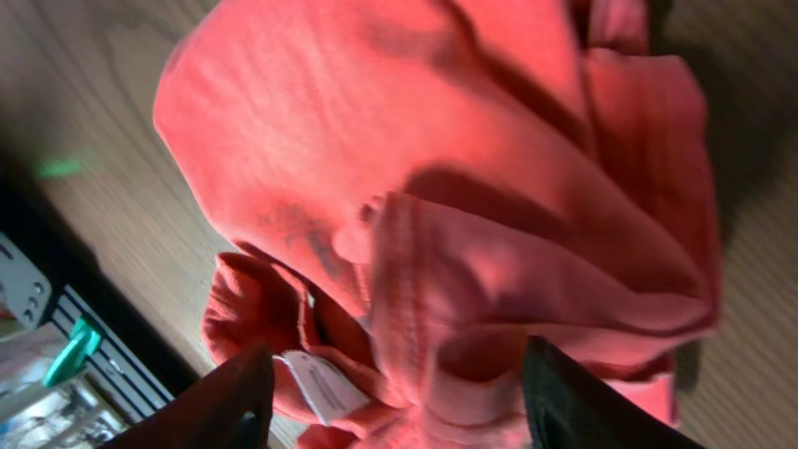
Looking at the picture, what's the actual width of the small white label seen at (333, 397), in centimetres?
1.5 centimetres wide.
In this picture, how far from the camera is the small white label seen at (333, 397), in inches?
Approximately 6.0 inches.
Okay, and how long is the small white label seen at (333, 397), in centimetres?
close to 2.8 centimetres
